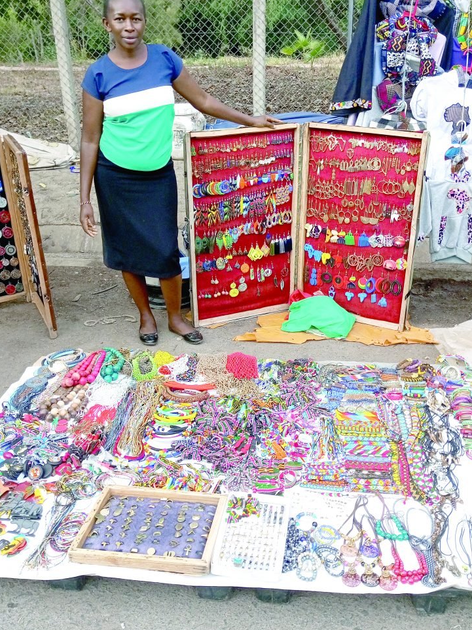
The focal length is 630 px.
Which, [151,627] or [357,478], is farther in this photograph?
[357,478]

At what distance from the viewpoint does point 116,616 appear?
234 cm

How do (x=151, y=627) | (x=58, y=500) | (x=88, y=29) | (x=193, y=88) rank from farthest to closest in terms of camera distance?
(x=88, y=29)
(x=193, y=88)
(x=58, y=500)
(x=151, y=627)

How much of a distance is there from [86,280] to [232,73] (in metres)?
3.23

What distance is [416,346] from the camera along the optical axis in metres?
4.05

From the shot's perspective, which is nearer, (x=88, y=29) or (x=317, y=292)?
(x=317, y=292)

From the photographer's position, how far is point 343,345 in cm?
409

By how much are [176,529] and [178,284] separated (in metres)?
1.91

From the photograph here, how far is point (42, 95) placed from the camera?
840 cm

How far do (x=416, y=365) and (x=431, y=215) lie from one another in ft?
3.53

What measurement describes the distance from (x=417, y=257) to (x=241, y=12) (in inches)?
120

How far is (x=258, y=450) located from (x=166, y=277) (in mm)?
1435

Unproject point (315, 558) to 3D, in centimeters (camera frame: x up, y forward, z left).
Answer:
(-92, 241, -30)

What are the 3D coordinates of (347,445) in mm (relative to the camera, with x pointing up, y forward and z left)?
(-620, 3013, -532)

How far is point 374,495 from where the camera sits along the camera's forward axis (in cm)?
272

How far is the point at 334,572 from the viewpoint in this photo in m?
2.36

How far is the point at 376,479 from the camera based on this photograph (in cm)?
281

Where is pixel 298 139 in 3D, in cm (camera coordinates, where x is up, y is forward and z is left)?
(116, 415, -41)

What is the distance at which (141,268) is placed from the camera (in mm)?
3924

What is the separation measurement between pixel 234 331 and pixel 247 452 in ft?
4.75

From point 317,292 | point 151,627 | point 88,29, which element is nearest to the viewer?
point 151,627

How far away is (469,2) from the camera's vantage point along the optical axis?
3974 millimetres

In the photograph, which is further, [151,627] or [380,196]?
[380,196]
